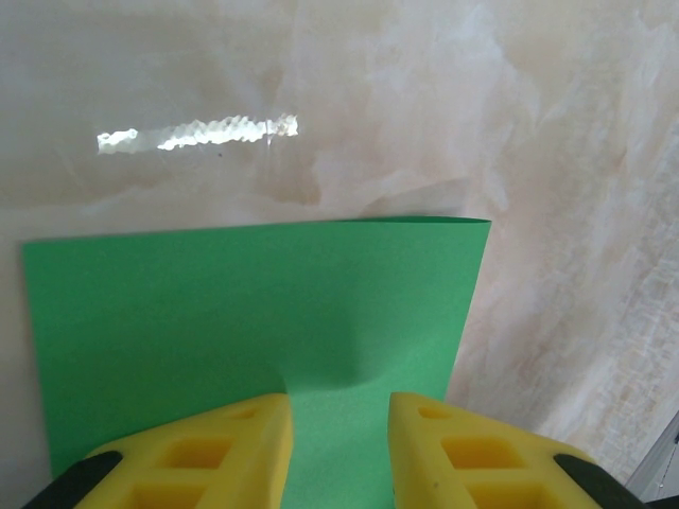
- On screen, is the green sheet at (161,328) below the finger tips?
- no
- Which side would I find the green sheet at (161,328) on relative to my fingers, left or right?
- left
